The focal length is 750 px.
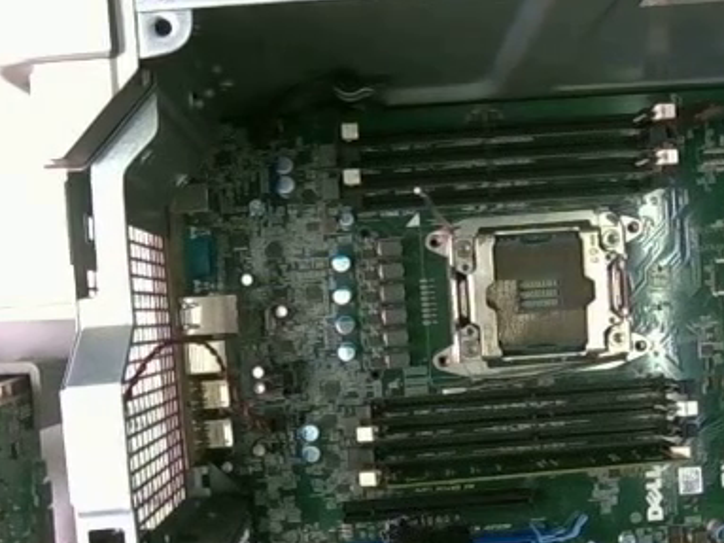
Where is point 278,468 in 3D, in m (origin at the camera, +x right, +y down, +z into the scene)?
(-0.039, 0.093, 0.347)

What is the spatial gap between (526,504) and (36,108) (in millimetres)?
263

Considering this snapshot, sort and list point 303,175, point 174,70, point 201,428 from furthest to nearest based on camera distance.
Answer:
point 303,175 → point 201,428 → point 174,70

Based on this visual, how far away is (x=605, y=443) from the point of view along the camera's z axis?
34.2 centimetres

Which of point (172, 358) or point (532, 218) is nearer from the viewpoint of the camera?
point (172, 358)

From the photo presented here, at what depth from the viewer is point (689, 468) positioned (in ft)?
1.127

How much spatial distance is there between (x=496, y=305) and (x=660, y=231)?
8.6cm

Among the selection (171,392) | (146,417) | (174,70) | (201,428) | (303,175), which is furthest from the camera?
(303,175)

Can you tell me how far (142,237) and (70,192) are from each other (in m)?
0.067

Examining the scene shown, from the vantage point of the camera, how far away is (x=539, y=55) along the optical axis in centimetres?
30.4

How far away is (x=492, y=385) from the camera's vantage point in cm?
34.6

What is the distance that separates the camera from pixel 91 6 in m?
0.206

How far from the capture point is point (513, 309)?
346 millimetres

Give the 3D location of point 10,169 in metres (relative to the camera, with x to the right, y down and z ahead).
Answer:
(-0.173, -0.050, 0.377)

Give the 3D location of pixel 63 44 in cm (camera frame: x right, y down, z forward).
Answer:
(-8.0, -6.0, 20.7)

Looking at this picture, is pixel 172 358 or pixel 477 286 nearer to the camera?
pixel 172 358

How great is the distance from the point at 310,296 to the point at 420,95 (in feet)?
0.344

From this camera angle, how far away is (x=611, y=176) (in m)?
0.349

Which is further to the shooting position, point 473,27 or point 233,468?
point 233,468

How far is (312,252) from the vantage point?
0.351 meters

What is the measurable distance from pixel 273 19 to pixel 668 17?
0.144 meters

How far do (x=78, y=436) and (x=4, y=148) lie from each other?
229 mm

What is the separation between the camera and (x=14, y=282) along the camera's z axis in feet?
1.231
